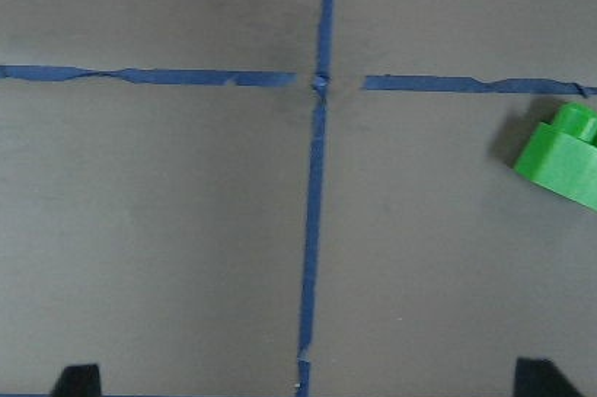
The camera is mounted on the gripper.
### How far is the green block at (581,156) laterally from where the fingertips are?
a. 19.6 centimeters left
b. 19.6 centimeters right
b. 19.6 centimeters right

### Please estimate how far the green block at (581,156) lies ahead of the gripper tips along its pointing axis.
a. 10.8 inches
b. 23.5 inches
a. 10.8 inches

